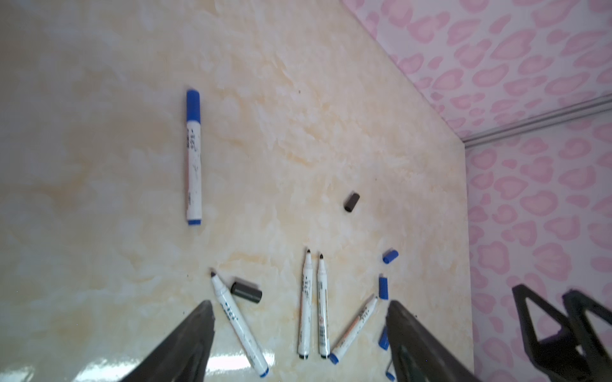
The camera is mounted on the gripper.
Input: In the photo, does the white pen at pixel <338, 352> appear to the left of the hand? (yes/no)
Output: no
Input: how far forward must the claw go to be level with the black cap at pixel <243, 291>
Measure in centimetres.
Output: It's 10.5 centimetres.
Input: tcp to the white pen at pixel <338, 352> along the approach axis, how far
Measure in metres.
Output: Still 0.112 metres.
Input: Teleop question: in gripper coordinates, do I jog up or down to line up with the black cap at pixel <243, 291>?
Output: To aim directly at the black cap at pixel <243, 291>, the end effector must shift, in its own frame, down.
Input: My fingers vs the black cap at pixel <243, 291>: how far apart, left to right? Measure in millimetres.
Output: It's 59 millimetres left.
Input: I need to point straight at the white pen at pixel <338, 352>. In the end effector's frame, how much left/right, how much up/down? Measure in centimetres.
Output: It's 6.0 centimetres right and 23.7 centimetres down in the gripper's frame.
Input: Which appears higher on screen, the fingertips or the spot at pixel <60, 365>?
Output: In the picture, the fingertips appear higher than the spot at pixel <60, 365>.
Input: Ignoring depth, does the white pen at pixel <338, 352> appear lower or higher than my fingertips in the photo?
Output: In the photo, the white pen at pixel <338, 352> appears lower than the fingertips.
